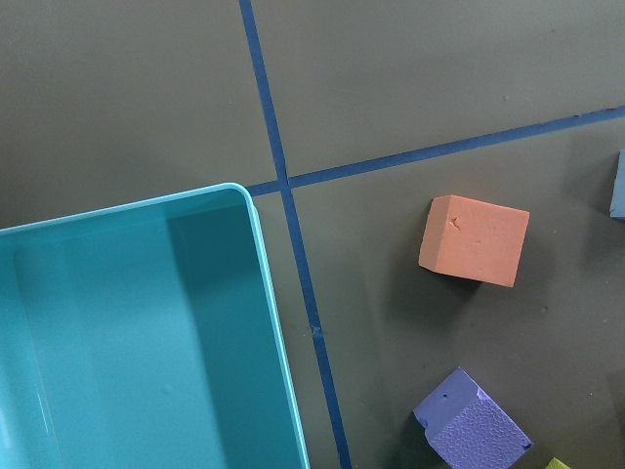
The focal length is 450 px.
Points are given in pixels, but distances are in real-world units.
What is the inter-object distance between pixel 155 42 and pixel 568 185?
0.385m

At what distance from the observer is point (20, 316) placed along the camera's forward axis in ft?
1.323

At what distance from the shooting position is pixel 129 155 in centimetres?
39.9

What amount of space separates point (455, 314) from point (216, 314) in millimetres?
215

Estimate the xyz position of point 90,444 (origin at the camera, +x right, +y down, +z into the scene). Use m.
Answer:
(-0.202, 0.188, 0.411)

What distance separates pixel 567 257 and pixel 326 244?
21.7 cm

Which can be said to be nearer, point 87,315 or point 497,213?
point 497,213

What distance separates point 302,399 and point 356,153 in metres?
0.226

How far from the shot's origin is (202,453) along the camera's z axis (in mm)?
412

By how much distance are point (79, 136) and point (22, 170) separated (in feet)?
0.193

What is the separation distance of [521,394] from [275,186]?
29.3 centimetres

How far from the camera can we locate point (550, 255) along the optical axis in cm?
40.8

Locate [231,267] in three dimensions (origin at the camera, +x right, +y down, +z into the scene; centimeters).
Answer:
(-7.2, 2.7, 40.4)

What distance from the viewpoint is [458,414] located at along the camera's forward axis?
35.5 centimetres

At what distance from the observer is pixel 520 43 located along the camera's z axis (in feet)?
1.305

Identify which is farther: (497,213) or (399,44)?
(399,44)

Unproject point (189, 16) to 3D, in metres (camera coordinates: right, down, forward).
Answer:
(-0.107, -0.192, 0.393)

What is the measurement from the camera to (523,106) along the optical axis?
1.315 feet

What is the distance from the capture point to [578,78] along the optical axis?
40.0cm

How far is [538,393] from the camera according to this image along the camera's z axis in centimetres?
41.4

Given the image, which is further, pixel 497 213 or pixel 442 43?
pixel 442 43
